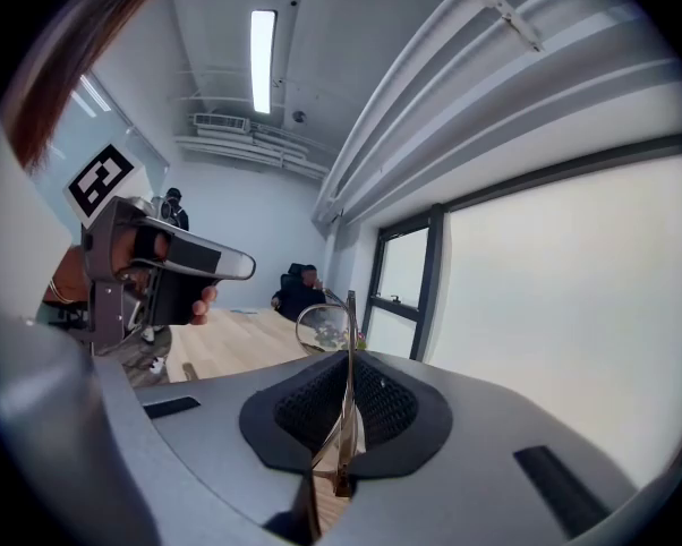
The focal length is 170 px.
Q1. depth check: point x=471, y=218 beyond point x=218, y=130? Answer yes or no.
A1. no

Q2. Looking at this photo, what's the depth of point x=486, y=339? Roughly is fine.
A2. 0.7 metres

Q3. Tell me the distance from the viewpoint to point x=384, y=240. Roughly is fine.
A3. 2.0 metres

Q4. What's the distance to point x=245, y=185 from the camera position? Roughly is fine.
A4. 2.5 metres

Q5. Looking at this photo, is point x=238, y=255 farther from the camera than point x=359, y=299? Answer yes or no.
A5. no

Q6. Give an estimate of the distance between point x=245, y=185 and point x=384, y=240. Roughly is fine.
A6. 2.5 metres

